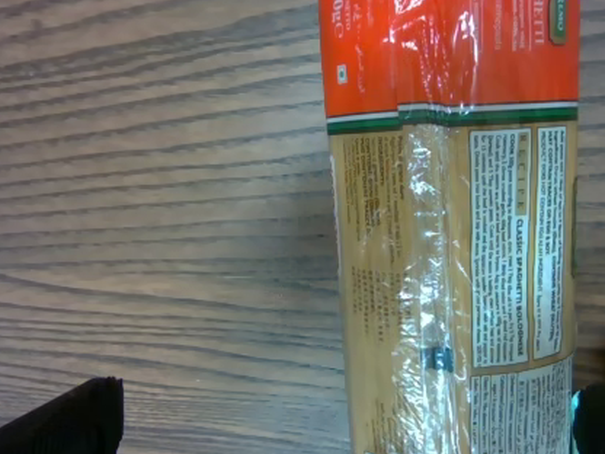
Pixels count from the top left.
From the fingertips, the distance to the pasta packet at (451,235) comes to 3 inches.
